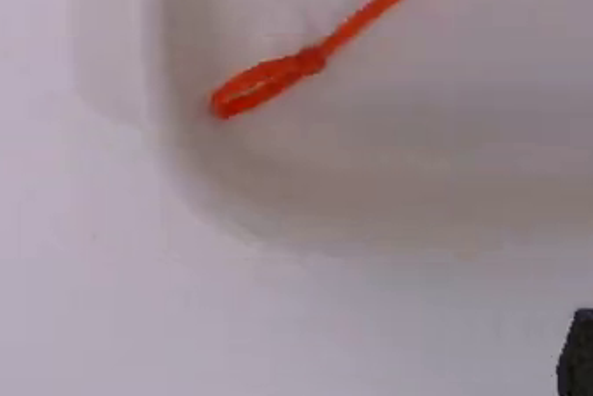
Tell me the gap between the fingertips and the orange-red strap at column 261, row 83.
0.163 meters
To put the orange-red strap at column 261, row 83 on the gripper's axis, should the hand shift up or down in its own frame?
down
